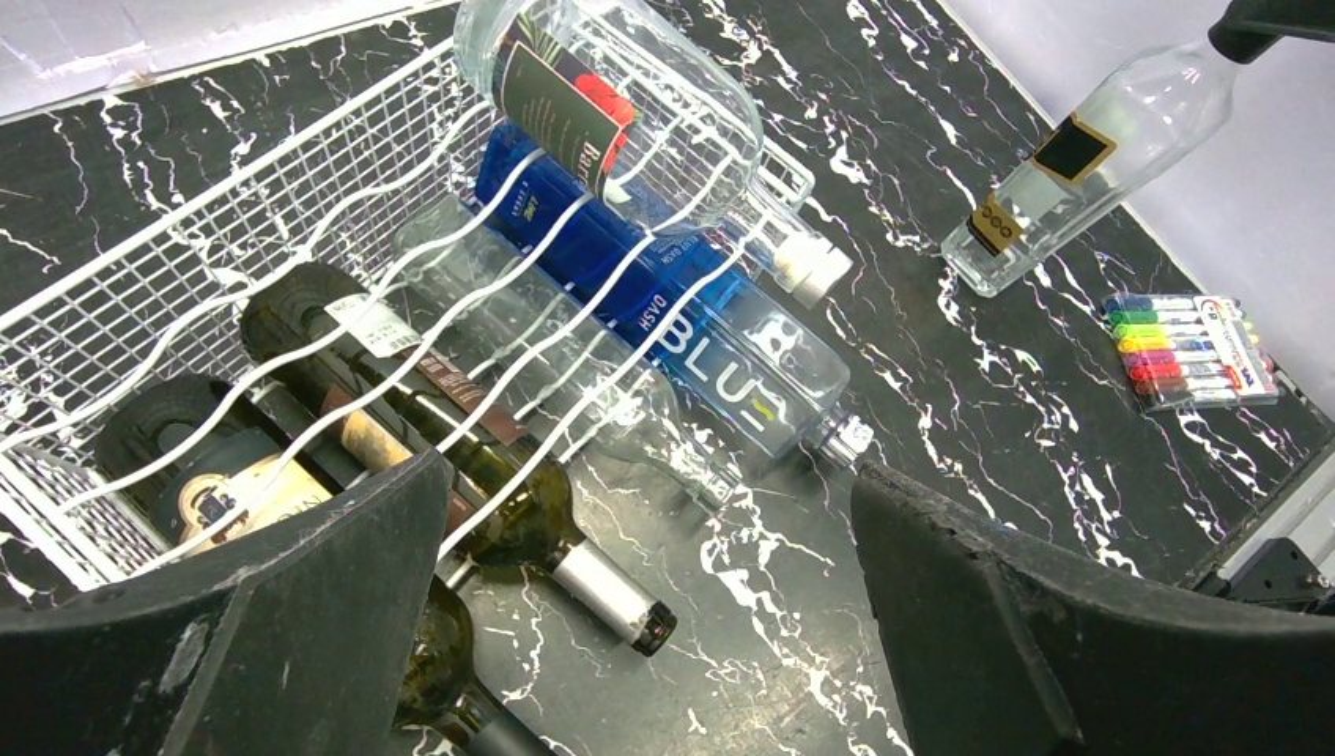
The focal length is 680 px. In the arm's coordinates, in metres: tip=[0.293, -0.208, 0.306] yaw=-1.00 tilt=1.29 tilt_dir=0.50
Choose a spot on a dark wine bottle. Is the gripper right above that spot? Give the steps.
Dark wine bottle: pixel (447, 701)
Spot straight below the gripper: (548, 600)
Gap right in the picture ~ -0.050 m
Gap up in the picture ~ -0.054 m
Picture right, in the arm's axes = (cos(yaw), sin(yaw)) = (cos(-1.00), sin(-1.00)) = (0.540, -0.841)
Picture up, in the arm's axes = (-sin(yaw), cos(yaw)) = (0.841, 0.540)
Move = gap right * picture right + gap up * picture up = -0.050 * (0.540, -0.841) + (-0.054) * (0.841, 0.540) = (-0.072, 0.013) m
Goal = tip + move = (0.293, -0.208) + (-0.072, 0.013) = (0.221, -0.195) m
Length of the move = sqrt((-0.072)**2 + 0.013**2) = 0.073 m
Lined up (within 0.02 m)? 0.073 >= 0.02, so no
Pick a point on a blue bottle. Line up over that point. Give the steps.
Blue bottle: pixel (739, 350)
Spot straight below the gripper: (548, 600)
Gap right in the picture ~ 0.102 m
Gap up in the picture ~ 0.142 m
Picture right, in the arm's axes = (cos(yaw), sin(yaw)) = (cos(-1.00), sin(-1.00)) = (0.540, -0.841)
Picture up, in the arm's axes = (-sin(yaw), cos(yaw)) = (0.841, 0.540)
Move = gap right * picture right + gap up * picture up = 0.102 * (0.540, -0.841) + 0.142 * (0.841, 0.540) = (0.175, -0.009) m
Goal = tip + move = (0.293, -0.208) + (0.175, -0.009) = (0.468, -0.217) m
Length of the move = sqrt(0.175**2 + (-0.009)**2) = 0.175 m
Already lined up (within 0.02 m)? 0.175 >= 0.02, so no
